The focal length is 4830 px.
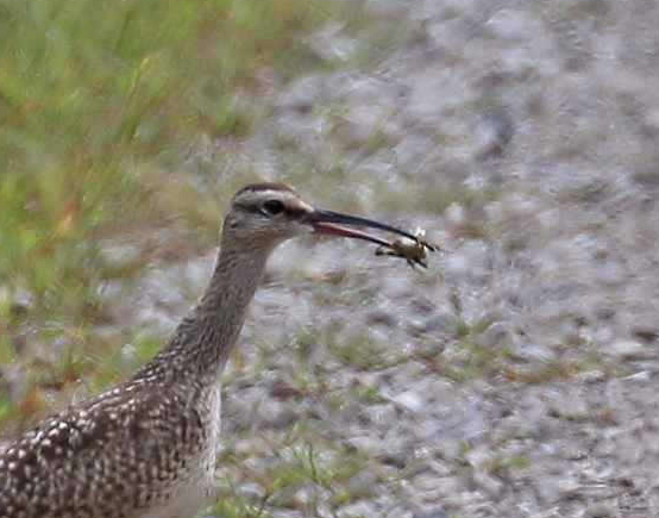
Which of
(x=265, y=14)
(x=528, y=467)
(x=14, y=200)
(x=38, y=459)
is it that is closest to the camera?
(x=38, y=459)

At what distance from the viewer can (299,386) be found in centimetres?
1391

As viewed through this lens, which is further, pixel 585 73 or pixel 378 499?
pixel 585 73

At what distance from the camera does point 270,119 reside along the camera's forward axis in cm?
1718

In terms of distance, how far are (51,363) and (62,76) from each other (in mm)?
3071

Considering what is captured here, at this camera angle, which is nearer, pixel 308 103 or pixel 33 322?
pixel 33 322

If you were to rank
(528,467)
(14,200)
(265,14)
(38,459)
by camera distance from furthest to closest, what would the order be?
(265,14) > (14,200) > (528,467) > (38,459)

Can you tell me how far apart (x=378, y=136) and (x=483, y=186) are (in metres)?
0.73

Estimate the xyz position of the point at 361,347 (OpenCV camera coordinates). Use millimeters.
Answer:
(94, 261, 14341)

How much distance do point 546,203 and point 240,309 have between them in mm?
4219

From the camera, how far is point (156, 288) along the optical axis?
48.8ft

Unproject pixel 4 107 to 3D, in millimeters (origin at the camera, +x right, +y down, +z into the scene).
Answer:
(-1100, -511, 16334)

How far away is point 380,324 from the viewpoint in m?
14.7

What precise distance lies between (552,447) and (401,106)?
424 cm

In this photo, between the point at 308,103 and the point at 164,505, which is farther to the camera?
the point at 308,103

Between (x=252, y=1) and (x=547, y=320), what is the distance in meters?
4.24

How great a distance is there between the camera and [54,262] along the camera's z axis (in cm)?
1488

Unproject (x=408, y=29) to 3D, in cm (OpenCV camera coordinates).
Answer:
(30, -88, 1860)

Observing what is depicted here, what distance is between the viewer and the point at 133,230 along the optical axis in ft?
51.2

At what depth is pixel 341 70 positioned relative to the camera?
17.9 metres

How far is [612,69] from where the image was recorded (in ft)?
58.7

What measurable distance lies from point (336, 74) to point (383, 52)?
13.3 inches

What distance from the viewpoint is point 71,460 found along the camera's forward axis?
11.0m
